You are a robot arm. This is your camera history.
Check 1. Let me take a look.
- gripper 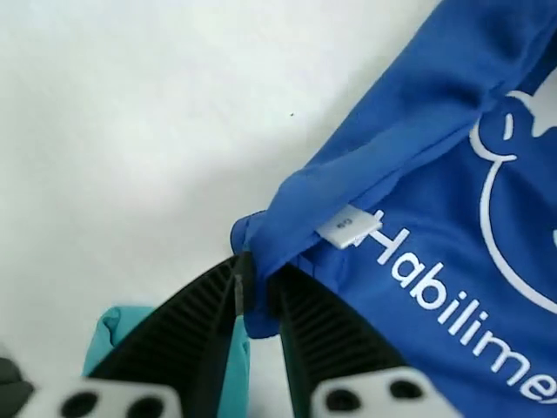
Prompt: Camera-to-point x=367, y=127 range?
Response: 0.165 m.

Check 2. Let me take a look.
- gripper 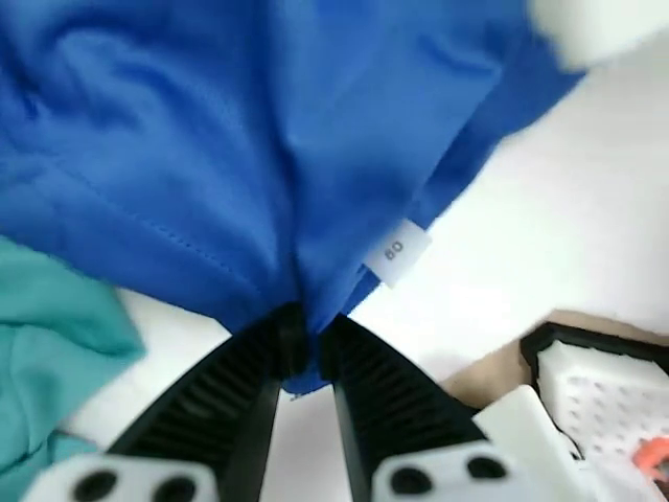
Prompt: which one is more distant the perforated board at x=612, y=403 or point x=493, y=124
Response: The perforated board at x=612, y=403.

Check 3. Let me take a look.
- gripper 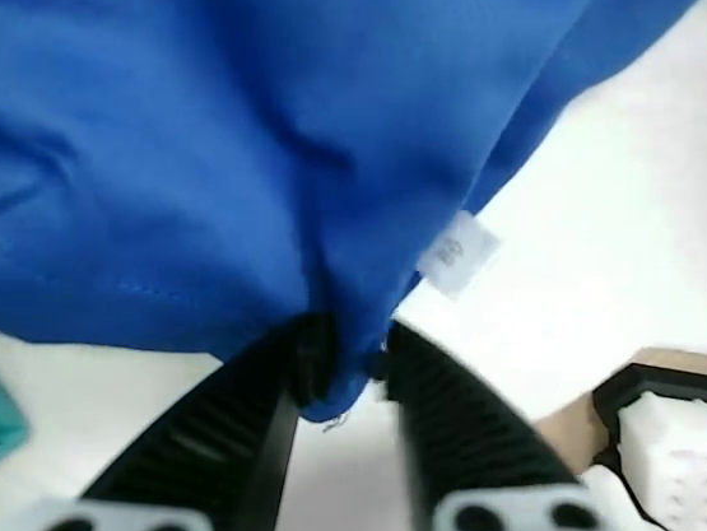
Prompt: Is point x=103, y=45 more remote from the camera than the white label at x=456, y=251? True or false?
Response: False.

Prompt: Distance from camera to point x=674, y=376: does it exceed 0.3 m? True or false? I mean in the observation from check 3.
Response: False.

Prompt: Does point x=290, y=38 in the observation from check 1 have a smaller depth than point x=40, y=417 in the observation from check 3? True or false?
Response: False.

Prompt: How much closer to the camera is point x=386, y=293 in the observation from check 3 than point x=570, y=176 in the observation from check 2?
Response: 0.035 m.

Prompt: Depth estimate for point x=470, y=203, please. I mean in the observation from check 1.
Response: 0.173 m.

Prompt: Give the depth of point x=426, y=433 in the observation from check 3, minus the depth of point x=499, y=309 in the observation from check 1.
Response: -0.085 m.

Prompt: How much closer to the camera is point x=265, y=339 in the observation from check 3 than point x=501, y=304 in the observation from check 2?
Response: 0.060 m.

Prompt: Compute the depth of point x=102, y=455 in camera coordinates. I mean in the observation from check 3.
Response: 0.156 m.

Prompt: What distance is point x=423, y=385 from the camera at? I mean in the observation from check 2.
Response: 0.097 m.

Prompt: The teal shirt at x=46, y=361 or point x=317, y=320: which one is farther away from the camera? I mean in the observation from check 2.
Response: The teal shirt at x=46, y=361.

